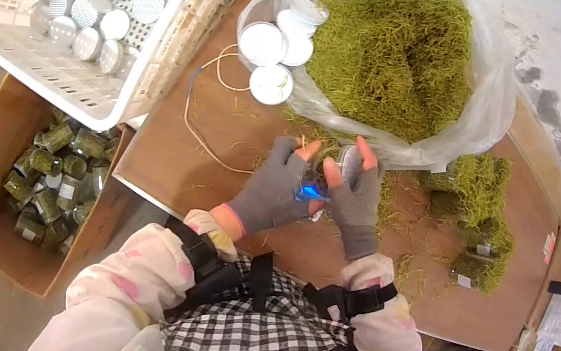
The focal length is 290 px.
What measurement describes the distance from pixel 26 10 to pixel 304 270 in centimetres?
100.1

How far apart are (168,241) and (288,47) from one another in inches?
16.83

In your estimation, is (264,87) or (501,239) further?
(501,239)

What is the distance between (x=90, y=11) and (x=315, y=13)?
0.544m

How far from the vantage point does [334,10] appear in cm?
56.9

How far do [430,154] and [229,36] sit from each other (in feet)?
1.626

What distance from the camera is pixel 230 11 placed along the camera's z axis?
1.849 ft

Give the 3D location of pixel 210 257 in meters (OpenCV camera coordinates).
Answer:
(-0.088, 0.107, 0.359)

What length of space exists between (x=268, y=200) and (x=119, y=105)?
9.93 inches

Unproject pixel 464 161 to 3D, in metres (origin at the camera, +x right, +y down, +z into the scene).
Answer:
(0.410, -0.020, 0.559)

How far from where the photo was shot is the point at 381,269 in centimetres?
36.5

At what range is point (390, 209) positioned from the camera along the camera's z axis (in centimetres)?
65.5

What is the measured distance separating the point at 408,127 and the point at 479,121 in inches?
7.58

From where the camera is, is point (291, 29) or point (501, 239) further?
point (501, 239)

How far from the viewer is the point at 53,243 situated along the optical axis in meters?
0.876

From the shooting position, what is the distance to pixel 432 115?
674 mm

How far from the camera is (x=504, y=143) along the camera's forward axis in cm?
85.7

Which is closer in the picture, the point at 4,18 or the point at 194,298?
the point at 194,298

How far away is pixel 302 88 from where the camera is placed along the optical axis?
0.572 m

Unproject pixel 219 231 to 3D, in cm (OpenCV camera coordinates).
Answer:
(-7.4, 7.0, 35.1)

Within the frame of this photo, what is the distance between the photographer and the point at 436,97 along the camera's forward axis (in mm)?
634
